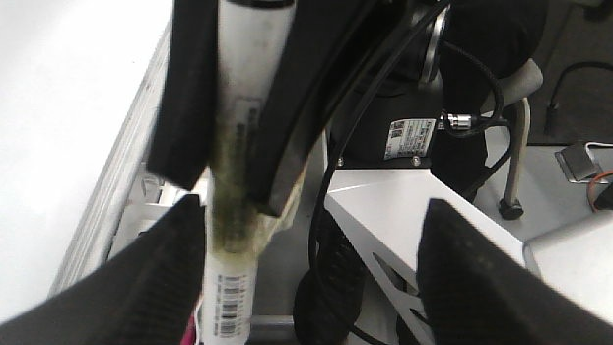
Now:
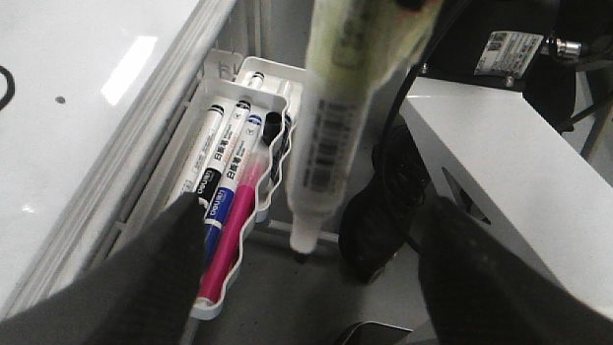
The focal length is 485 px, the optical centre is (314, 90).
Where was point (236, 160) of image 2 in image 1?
hidden
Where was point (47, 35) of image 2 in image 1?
out of view
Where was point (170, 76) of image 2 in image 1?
[87, 244]
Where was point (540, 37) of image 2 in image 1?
[433, 120]
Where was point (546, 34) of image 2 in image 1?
[438, 113]
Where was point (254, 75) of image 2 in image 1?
hidden
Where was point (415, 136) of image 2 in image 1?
[341, 226]
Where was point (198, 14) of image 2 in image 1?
[110, 167]
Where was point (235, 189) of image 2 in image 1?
hidden
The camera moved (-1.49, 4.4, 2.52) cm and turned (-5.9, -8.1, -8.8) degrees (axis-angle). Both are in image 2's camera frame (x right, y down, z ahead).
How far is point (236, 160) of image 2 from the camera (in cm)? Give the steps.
Match in image 1: hidden, so can't triangulate
Estimated depth ≈ 40.8 cm
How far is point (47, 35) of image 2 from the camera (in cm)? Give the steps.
Match in image 1: out of view, so can't triangulate
Estimated depth ≈ 21.8 cm
